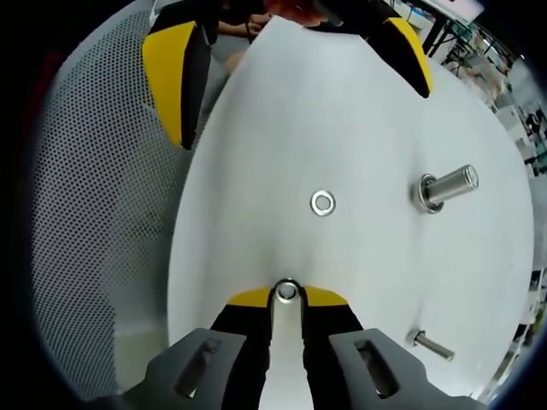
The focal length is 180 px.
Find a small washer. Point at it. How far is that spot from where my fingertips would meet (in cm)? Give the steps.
Where the fingertips would meet: at (284, 292), depth ≈ 12.5 cm
Small washer: at (323, 204), depth ≈ 13.5 cm
Forward = object depth − fingertip depth = 13.5 − 12.5 = 1.0 cm
Right of the fingertips ≈ 2.9 cm
Down from the fingertips ≈ -6.5 cm
Straight-line distance = √(forward² + right² + down²) = √(1.0² + 2.9² + (-6.5)²) = 7.2 cm
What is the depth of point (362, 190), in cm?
13.6
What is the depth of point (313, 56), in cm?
17.2
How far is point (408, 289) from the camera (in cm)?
11.9
